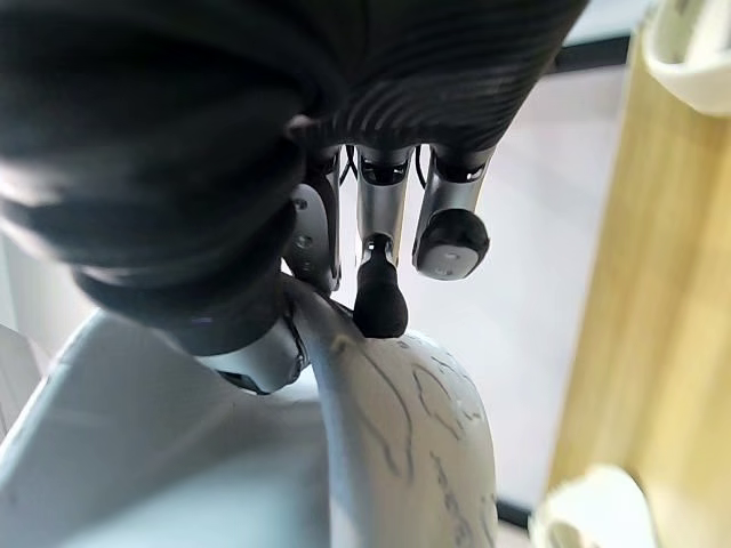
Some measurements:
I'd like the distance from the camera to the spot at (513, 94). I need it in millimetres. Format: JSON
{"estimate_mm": 63}
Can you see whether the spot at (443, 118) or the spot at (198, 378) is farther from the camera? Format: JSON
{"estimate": "spot at (198, 378)"}
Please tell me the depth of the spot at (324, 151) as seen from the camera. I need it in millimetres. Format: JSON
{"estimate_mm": 81}
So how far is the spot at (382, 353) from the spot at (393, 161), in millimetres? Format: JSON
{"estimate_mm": 56}
